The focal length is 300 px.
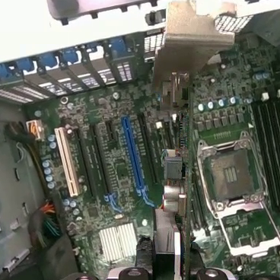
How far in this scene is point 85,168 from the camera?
374mm

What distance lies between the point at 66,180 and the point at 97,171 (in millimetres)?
41

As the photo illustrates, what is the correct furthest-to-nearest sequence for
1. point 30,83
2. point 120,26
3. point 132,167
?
point 132,167
point 30,83
point 120,26

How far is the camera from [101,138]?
0.381 m

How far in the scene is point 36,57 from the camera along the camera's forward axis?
0.269m

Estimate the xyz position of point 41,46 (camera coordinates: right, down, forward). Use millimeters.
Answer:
(-74, -71, 232)

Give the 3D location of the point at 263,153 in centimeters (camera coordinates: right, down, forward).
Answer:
(15.8, 1.7, 37.5)

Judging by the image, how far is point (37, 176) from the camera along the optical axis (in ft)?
1.233

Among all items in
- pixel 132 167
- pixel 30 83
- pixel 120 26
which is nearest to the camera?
pixel 120 26

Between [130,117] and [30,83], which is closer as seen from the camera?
[30,83]

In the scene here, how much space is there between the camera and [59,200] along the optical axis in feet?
1.230

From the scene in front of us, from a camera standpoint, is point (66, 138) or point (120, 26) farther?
point (66, 138)

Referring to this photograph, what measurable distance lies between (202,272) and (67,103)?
12.35 inches

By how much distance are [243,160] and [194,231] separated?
110mm

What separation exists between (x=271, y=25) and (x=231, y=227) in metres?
0.239

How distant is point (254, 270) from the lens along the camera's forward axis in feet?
1.230

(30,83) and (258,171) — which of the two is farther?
(258,171)

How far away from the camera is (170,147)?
0.377 metres

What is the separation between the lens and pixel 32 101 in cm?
37.1

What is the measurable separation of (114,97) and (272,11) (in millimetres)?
200

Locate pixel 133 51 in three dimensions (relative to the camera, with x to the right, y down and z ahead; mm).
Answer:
(-5, -79, 274)

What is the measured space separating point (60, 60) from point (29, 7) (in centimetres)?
18.1

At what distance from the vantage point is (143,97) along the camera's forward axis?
15.00 inches
